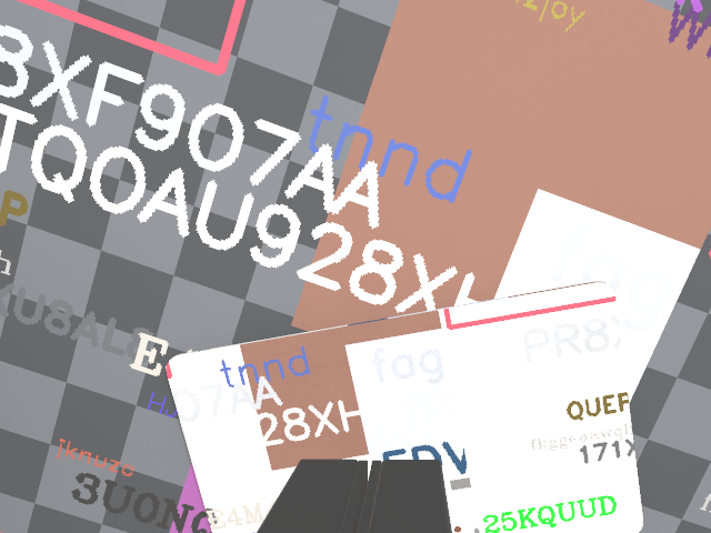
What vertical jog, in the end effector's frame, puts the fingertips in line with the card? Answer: up: 0.9 cm
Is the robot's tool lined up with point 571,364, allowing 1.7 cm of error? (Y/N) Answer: N
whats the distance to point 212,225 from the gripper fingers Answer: 5.9 cm
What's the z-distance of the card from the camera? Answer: 12.2 cm
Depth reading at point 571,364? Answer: 12.1 cm
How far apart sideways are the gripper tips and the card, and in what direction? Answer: right: 0.8 cm
